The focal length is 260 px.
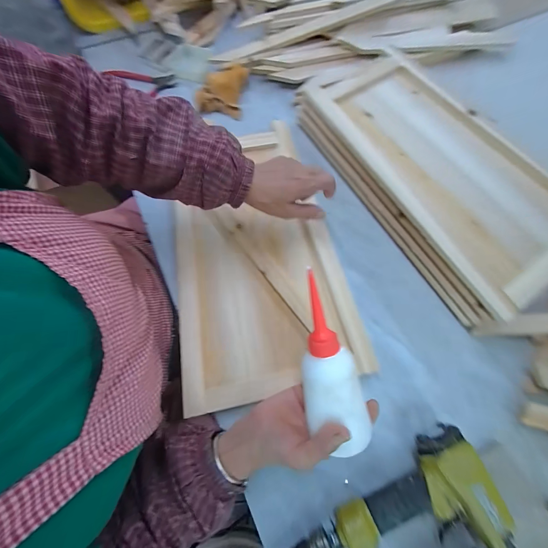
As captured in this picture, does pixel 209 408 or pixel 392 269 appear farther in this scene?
pixel 392 269

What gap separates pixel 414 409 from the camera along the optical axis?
0.34 m

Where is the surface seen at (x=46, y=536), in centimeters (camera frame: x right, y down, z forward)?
(-15.4, 17.7, 17.5)

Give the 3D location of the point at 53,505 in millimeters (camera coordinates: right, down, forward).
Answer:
(-145, 152, 170)

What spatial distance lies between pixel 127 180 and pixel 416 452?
0.47m

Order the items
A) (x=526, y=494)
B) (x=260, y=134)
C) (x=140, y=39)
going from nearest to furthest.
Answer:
1. (x=526, y=494)
2. (x=260, y=134)
3. (x=140, y=39)

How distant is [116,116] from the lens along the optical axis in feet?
0.76

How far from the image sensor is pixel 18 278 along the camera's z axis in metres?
0.17

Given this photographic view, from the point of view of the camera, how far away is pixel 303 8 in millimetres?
511

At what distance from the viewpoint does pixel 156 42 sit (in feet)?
1.83

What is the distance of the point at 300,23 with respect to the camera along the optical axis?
0.51 m

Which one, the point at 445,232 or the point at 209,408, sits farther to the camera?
the point at 445,232

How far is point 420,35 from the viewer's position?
553mm

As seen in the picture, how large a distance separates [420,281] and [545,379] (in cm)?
19.2

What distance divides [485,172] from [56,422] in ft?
1.91

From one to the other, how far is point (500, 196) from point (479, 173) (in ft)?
0.15

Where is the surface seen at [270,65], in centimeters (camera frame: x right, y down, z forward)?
(-0.7, -41.3, 51.3)

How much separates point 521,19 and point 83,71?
0.94 m

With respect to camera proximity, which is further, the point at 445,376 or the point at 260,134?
the point at 260,134

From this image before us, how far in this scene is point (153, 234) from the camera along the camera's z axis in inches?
16.67

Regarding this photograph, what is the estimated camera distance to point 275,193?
1.031ft

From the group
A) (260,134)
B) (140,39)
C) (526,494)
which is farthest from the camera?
(140,39)

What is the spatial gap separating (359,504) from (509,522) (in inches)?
5.88
